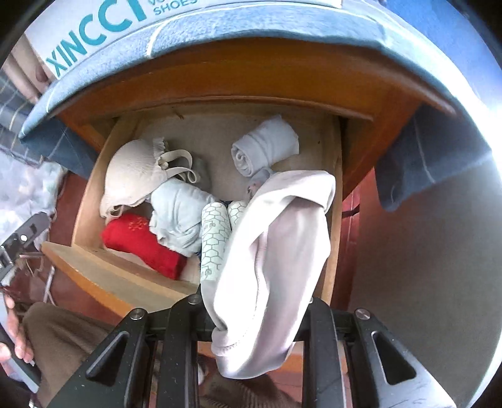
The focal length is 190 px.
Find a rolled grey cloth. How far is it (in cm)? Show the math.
Position in the image: (264, 147)
Edges: (255, 128), (272, 164)
Size in the image = √((272 - 255)² + (164 - 128)²) = 40 px
Real size ≈ 5.1 cm
Depth = focal length × real size / size in the image = 190 × 5.1 / 40 = 24.2 cm
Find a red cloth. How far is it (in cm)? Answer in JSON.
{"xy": [141, 238], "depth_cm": 20.9}
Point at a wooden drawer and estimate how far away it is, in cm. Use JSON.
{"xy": [125, 279], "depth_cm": 17.2}
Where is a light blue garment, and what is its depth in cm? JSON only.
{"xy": [179, 213], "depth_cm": 20.1}
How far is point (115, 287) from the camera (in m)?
0.138
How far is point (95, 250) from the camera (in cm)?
22.6
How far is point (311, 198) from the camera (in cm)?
6.9
